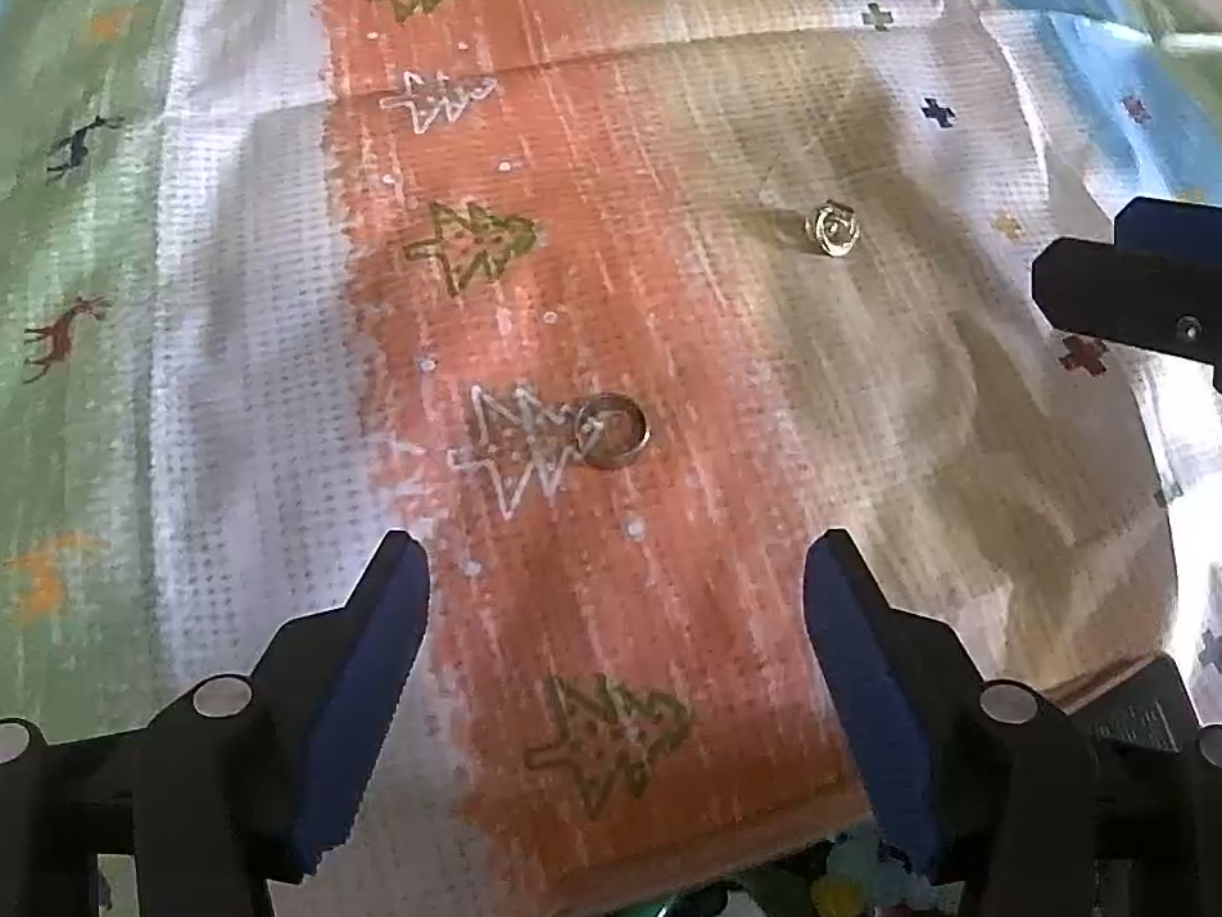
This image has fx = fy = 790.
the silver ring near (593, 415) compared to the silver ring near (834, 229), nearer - the silver ring near (593, 415)
